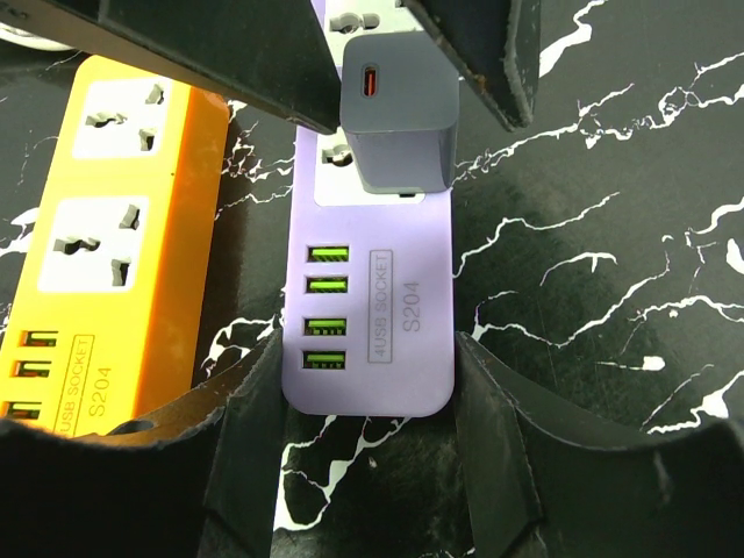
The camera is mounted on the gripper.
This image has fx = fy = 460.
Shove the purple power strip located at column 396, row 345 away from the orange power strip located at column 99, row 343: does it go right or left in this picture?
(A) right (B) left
(A) right
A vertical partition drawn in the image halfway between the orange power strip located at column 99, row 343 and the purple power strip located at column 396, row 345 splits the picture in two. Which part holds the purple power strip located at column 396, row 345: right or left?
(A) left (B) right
(B) right
